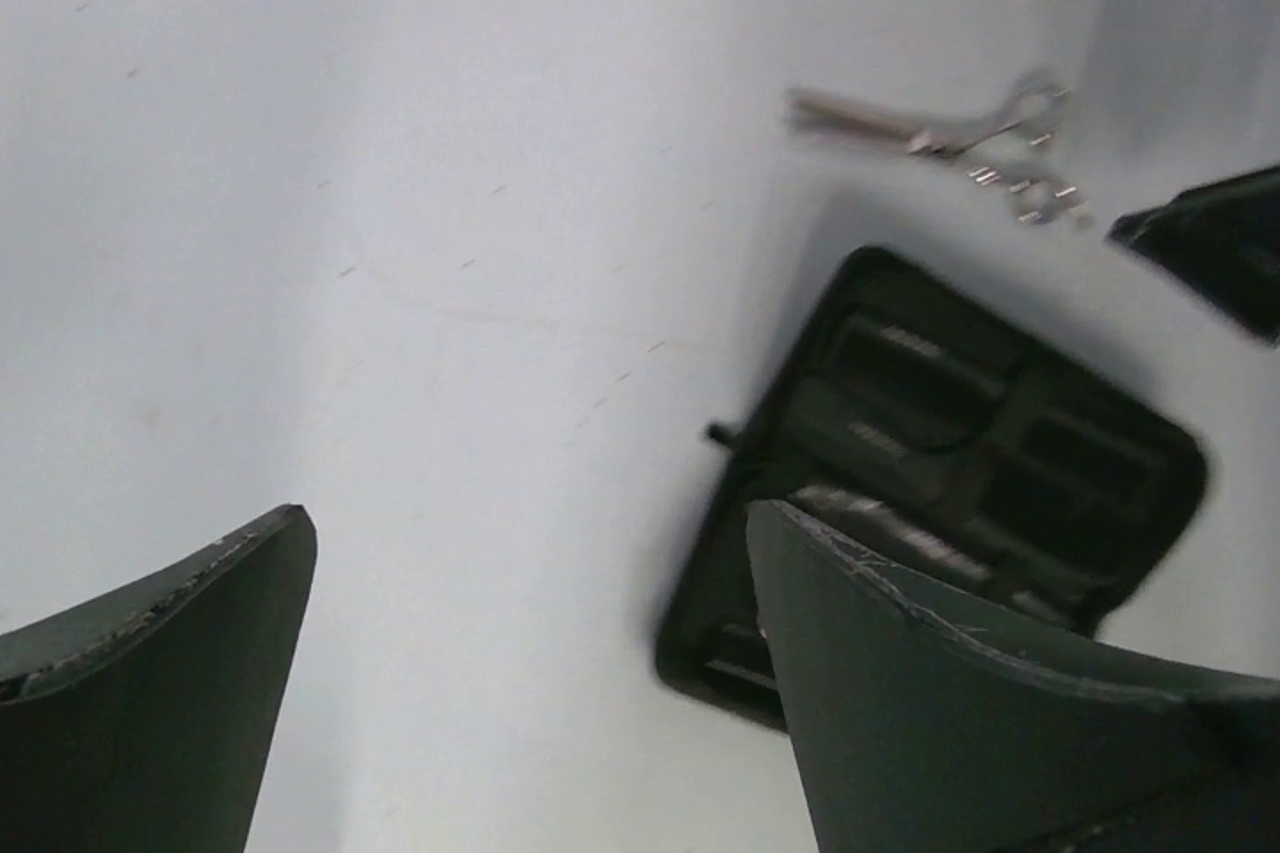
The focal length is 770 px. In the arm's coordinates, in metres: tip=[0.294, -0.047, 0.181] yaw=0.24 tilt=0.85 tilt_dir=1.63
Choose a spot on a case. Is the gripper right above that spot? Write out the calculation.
Case: at (1147, 471)
Where the gripper would land: (452, 457)
Error right in the image ≈ 0.331 m
Error up in the image ≈ -0.012 m
Image right, in the arm's axes = (cos(yaw), sin(yaw)) = (cos(0.24), sin(0.24)) = (0.971, 0.238)
Image up, in the arm's axes = (-sin(yaw), cos(yaw)) = (-0.238, 0.971)
Move = error right · image right + error up · image up = 0.331 · (0.971, 0.238) + (-0.012) · (-0.238, 0.971) = (0.324, 0.067) m
Target = tip + move = (0.294, -0.047) + (0.324, 0.067) = (0.618, 0.020) m
Distance to move = √(0.324² + 0.067²) = 0.331 m
Lined up (within 0.02 m)? 0.331 ≥ 0.02, so no
